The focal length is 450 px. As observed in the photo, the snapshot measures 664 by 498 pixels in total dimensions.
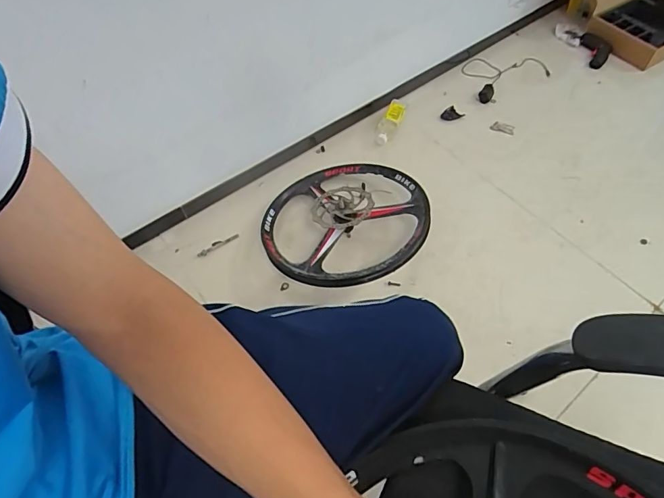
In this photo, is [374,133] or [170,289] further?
[374,133]

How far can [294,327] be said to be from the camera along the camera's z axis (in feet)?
1.553

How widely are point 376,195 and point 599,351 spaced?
0.911 m

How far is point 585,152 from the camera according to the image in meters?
1.289

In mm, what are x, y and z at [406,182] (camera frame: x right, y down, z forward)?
(197, -175, 1156)

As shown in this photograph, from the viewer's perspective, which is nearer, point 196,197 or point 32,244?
point 32,244

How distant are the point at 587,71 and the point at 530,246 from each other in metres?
0.838

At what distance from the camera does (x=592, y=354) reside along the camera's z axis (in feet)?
1.131

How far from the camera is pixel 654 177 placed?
121.2 cm

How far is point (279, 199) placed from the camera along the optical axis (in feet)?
3.863

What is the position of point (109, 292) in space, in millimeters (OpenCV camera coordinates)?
(-139, 26, 288)

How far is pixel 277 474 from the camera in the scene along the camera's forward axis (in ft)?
0.989

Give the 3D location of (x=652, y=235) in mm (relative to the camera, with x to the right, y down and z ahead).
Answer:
(811, -35, 1103)

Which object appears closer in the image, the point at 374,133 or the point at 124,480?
the point at 124,480

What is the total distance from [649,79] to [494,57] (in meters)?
0.517

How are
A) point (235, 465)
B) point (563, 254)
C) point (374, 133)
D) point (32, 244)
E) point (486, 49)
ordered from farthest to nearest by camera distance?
point (486, 49) > point (374, 133) > point (563, 254) > point (235, 465) > point (32, 244)

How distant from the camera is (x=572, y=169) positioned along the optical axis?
49.37 inches

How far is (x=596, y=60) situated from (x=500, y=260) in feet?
3.104

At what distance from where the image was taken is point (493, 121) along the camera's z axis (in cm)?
139.5

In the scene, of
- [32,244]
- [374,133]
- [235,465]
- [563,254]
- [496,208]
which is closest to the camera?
[32,244]

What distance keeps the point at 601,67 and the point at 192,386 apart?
1738 mm

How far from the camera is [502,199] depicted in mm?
1216

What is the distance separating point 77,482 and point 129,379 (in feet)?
0.380
